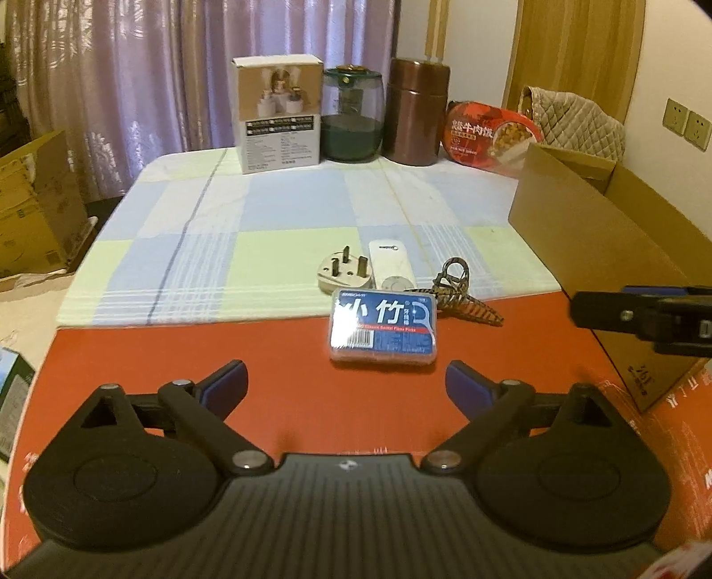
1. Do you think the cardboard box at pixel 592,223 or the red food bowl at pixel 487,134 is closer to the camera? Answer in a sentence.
Weighing the cardboard box at pixel 592,223 against the red food bowl at pixel 487,134 for camera distance, the nearer is the cardboard box.
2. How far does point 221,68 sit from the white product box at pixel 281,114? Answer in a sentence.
The segment joining the white product box at pixel 281,114 and point 221,68 has a length of 96.2 centimeters.
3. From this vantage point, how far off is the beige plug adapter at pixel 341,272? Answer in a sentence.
From where the picture was taken, the beige plug adapter at pixel 341,272 is about 31.8 centimeters away.
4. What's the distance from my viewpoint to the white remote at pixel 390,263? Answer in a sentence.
From the viewpoint of this photo, the white remote at pixel 390,263 is 33.8 centimeters away.
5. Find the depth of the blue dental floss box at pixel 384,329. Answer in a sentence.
The z-distance from the camera to the blue dental floss box at pixel 384,329 is 25.0 centimeters.
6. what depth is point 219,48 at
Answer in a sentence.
Point 219,48 has a depth from the camera of 101.3 centimeters.
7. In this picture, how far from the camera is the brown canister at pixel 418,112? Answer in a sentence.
The camera sees the brown canister at pixel 418,112 at a depth of 50.9 centimeters.
